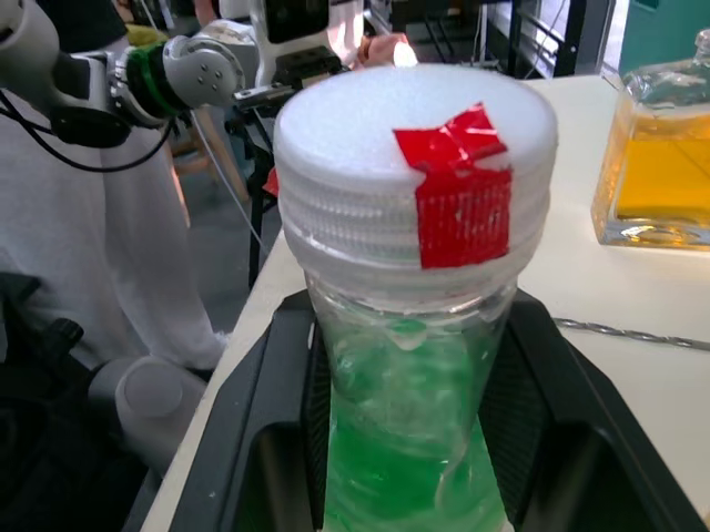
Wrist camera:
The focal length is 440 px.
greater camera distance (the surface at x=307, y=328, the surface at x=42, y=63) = surface at x=42, y=63
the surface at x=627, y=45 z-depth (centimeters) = 56.3
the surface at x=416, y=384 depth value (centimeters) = 7.0
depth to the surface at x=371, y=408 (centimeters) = 7.5
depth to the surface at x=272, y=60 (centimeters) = 26.3
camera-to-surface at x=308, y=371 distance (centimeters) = 6.2
